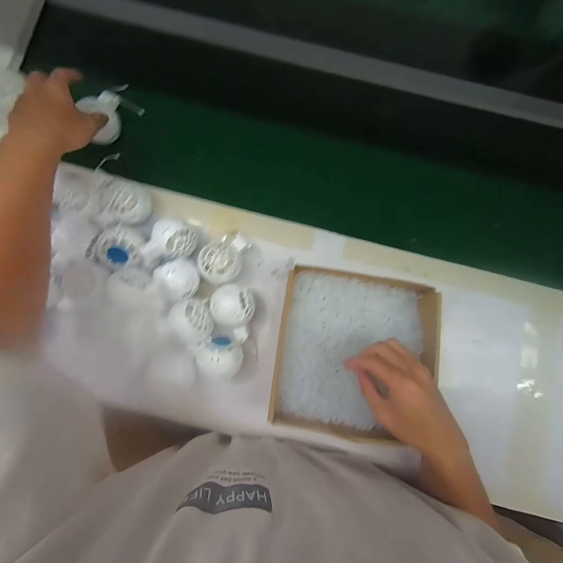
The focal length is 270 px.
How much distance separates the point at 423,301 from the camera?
37.4cm

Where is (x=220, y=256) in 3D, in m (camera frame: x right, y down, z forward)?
(-0.085, -0.035, 0.369)

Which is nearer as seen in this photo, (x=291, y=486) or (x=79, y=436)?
(x=79, y=436)

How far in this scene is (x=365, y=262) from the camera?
43.4 cm

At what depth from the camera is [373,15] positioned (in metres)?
0.61

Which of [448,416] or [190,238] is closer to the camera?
[448,416]

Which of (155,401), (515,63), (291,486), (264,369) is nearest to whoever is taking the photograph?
(291,486)

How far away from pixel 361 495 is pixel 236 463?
132mm

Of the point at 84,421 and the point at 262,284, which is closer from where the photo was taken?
the point at 84,421

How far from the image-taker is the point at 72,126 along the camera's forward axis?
324 millimetres

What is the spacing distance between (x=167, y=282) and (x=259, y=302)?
136mm

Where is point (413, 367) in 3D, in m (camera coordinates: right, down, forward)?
(0.153, 0.099, 0.307)

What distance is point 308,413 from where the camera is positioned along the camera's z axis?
1.183ft

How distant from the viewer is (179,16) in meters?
0.54

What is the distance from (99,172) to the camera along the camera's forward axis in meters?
0.41

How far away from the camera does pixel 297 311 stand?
0.37 meters

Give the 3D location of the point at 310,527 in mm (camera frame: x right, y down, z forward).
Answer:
(24, 202, 219)

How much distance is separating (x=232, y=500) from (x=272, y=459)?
0.09 metres

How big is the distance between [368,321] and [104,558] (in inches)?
13.38

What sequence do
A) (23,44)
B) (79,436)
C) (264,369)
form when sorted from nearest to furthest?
1. (79,436)
2. (264,369)
3. (23,44)

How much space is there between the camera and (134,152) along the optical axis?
50.0 cm

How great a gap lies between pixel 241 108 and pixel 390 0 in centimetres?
40.5

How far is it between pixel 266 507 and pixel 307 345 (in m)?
0.19
